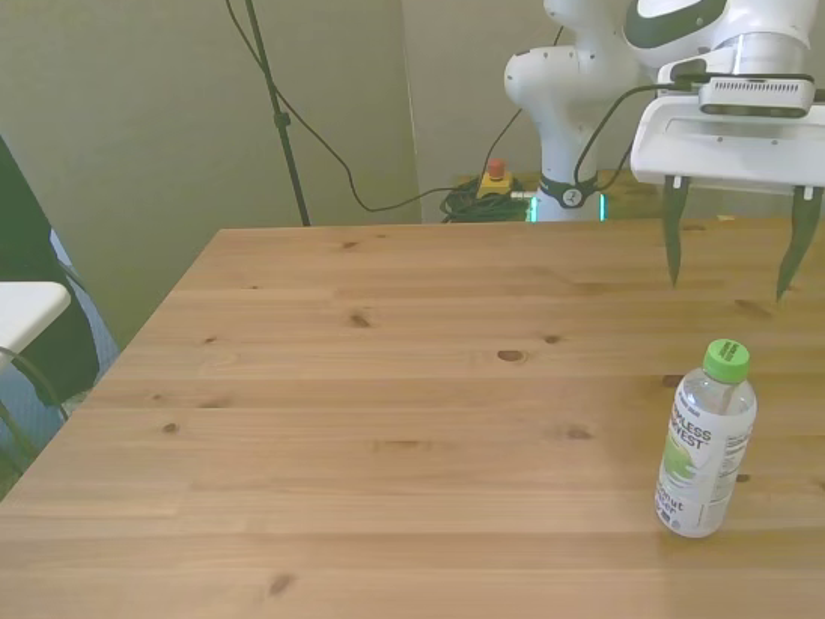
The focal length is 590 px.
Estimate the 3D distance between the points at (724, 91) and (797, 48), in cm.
6.5
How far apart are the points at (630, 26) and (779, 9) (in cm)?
13.8
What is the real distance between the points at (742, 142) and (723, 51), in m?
0.086
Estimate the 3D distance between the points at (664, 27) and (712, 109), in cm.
9.8
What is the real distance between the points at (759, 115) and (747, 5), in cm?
10.1
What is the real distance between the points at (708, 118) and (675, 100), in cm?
3.4
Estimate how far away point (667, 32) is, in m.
0.568
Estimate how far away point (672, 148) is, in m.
0.545
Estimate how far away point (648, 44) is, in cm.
58.6
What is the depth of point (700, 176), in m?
0.559
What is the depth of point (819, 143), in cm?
50.1
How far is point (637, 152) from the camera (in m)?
0.554
